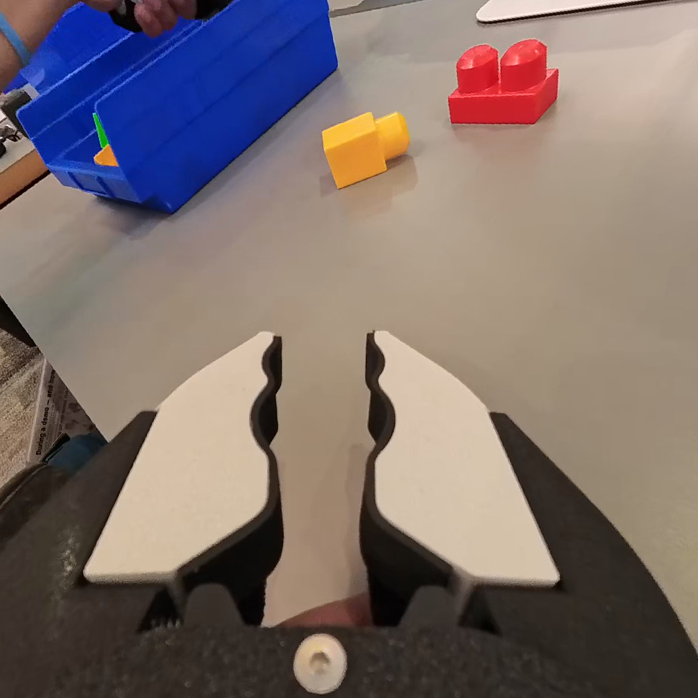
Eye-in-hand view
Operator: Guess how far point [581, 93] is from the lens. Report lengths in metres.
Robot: About 0.300m.
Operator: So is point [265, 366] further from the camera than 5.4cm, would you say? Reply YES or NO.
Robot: YES
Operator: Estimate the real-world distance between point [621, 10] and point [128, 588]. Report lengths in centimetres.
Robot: Best guess: 48.2cm.
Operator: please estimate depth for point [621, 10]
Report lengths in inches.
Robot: Estimated at 14.0in.
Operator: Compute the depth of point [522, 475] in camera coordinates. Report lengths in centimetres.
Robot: About 8.0cm.
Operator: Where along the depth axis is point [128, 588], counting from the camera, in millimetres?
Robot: The camera is 58mm from point [128, 588].
